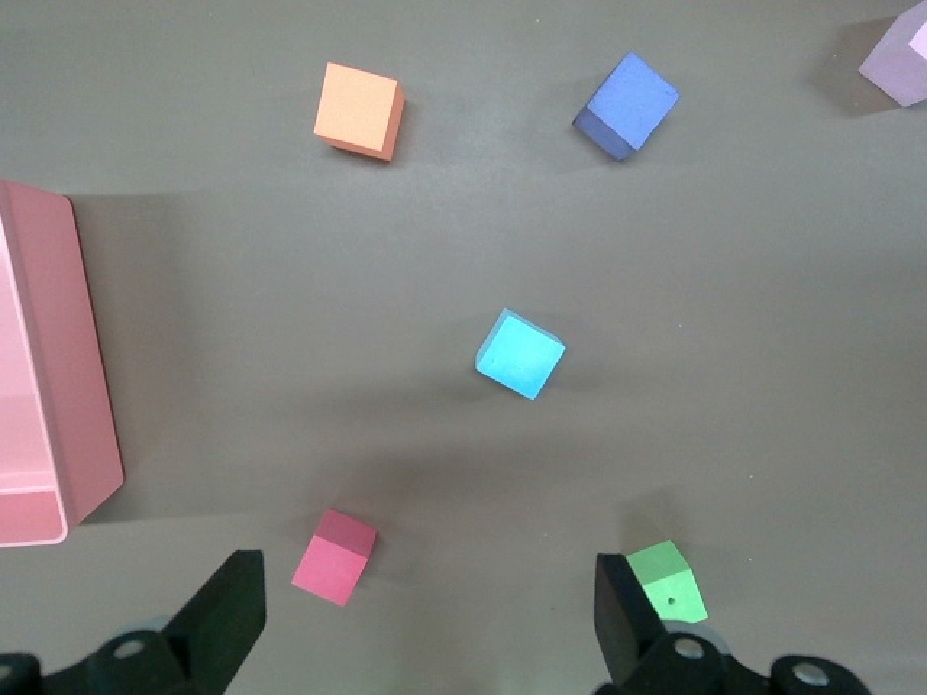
To get the tool pointing straight at the block at pixel (519, 354), which way do I go and by how much?
Answer: 5.6 cm to the right; 3.1 cm up.
distance from camera to the block at pixel (519, 354)?
Answer: 51.1 cm.
